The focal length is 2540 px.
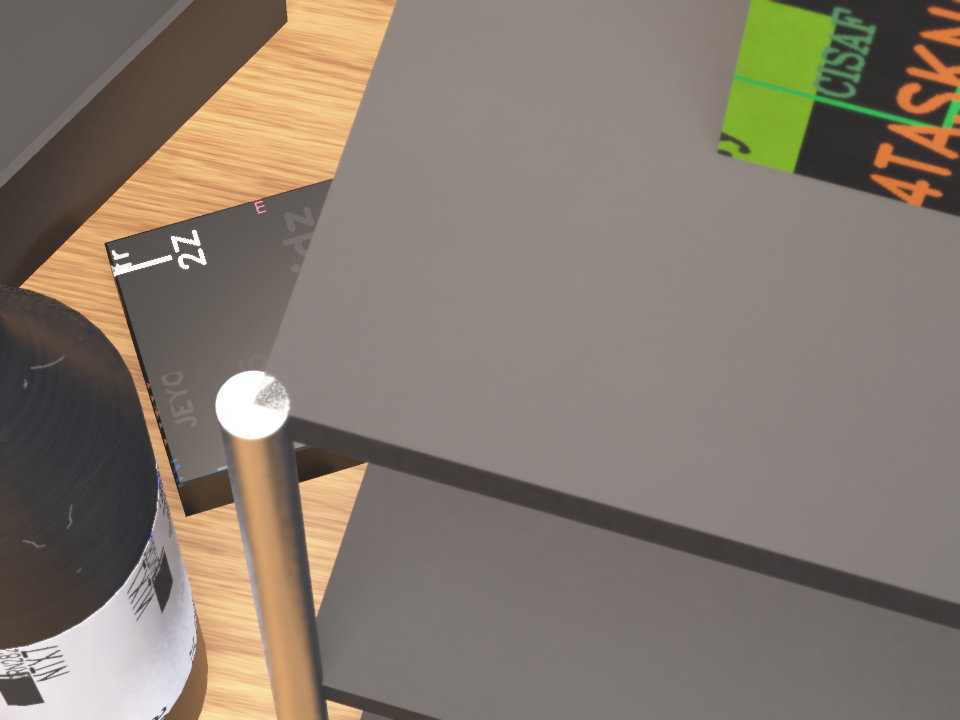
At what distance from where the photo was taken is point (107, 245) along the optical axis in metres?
0.758

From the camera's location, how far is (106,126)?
0.760m

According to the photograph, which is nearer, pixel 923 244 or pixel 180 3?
pixel 923 244

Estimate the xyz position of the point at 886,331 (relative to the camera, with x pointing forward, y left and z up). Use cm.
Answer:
(42.2, -6.8, 0.5)

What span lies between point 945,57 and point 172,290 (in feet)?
1.314

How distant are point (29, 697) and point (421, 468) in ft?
0.757

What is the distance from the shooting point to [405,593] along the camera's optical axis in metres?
0.567

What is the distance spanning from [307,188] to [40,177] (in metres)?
0.080

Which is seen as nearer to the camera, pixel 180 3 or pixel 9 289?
pixel 9 289

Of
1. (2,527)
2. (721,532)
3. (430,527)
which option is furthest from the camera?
(430,527)

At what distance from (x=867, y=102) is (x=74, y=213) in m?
0.419

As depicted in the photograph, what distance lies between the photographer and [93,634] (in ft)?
1.951

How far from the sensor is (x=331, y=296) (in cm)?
42.2

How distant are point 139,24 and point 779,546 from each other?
460 millimetres

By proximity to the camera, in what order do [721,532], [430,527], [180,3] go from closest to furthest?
[721,532] → [430,527] → [180,3]

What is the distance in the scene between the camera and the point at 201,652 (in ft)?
2.340

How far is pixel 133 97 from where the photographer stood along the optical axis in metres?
0.762

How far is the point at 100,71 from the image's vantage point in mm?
809

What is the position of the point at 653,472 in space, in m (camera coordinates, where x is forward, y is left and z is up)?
(0.411, -0.028, -0.018)

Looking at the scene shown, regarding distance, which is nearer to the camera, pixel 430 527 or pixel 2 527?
pixel 2 527

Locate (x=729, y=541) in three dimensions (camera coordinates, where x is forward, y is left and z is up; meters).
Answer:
(0.408, -0.040, -0.029)

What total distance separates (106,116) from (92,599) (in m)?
0.221

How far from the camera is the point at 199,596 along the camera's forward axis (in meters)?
0.743
